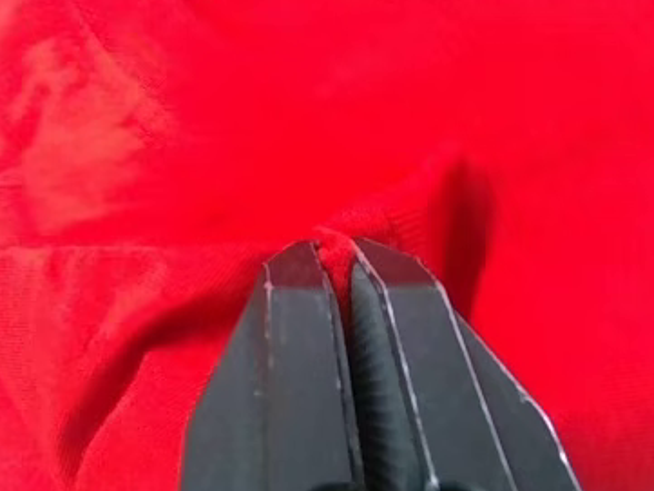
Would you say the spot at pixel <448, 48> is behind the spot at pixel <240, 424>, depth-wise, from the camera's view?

yep

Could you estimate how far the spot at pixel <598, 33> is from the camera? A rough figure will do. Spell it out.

fourteen centimetres

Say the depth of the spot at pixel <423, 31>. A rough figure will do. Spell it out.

fifteen centimetres

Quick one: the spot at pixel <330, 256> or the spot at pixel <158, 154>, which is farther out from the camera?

the spot at pixel <158, 154>

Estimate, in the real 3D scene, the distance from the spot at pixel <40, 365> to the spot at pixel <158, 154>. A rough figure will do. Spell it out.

four centimetres

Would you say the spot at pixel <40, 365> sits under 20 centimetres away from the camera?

yep

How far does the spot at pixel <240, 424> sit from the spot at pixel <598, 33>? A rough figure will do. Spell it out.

twelve centimetres

